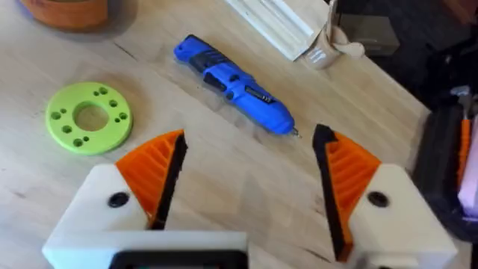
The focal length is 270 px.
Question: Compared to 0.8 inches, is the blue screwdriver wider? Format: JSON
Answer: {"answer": true}

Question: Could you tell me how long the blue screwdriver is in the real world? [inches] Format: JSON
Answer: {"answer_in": 9.4}

